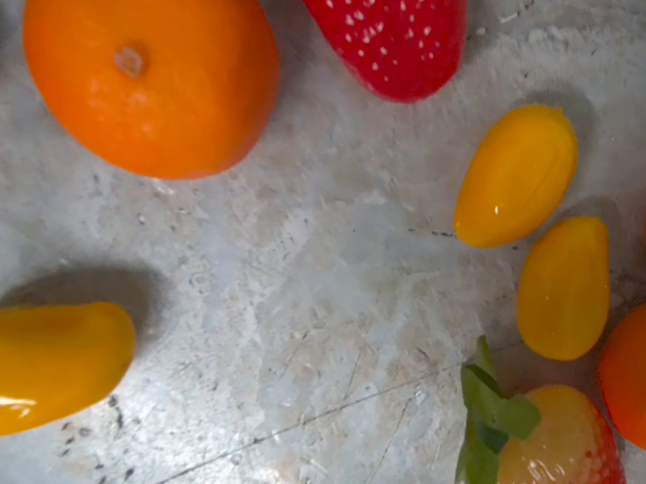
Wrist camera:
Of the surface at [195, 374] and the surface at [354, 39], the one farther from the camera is the surface at [195, 374].
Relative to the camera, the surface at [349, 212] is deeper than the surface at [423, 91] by 0.02 m.
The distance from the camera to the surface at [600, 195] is 0.13 m.
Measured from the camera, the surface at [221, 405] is 0.14 m away.
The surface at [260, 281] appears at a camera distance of 0.13 m.
